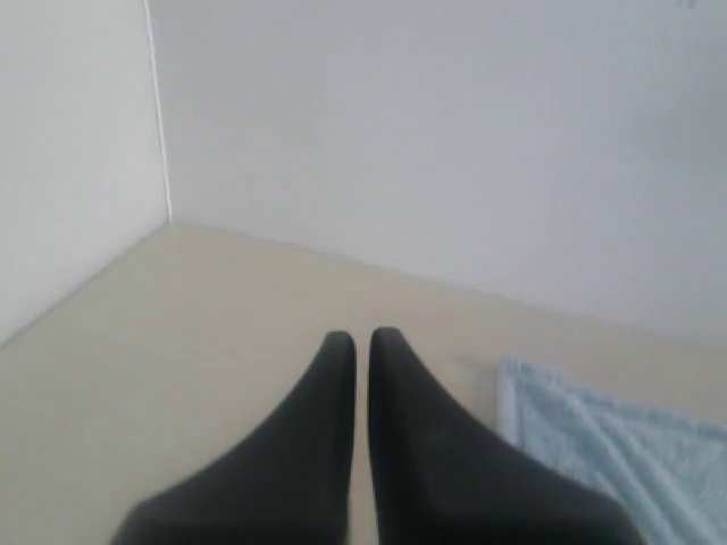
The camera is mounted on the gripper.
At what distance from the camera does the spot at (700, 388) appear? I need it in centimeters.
Roughly 57.4 cm.
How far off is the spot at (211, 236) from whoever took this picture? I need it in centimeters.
Roughly 76.8 cm.
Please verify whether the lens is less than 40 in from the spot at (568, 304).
Yes.
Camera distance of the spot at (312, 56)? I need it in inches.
Roughly 23.2 in.
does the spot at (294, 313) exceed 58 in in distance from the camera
No.
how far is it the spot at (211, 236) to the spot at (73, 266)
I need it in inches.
Roughly 7.6 in.
